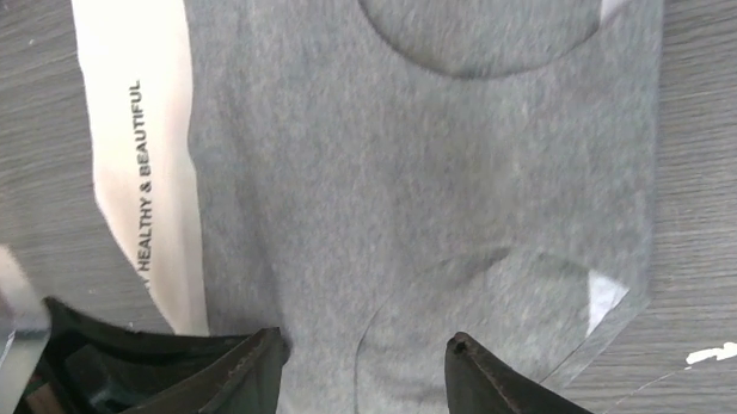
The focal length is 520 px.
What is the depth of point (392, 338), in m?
0.259
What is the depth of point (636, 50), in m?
0.196
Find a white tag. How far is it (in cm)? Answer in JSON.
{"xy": [128, 18], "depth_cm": 26.7}
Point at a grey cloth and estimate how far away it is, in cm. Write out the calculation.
Position in the image: (423, 149)
Endpoints: (204, 243), (649, 243)
Span in the image = 649 - 204 = 445 px
Real span ~ 21.7 cm
Distance = focal length * real span / span in the image = 520 * 21.7 / 445 = 25.4 cm
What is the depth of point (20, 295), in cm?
13.3
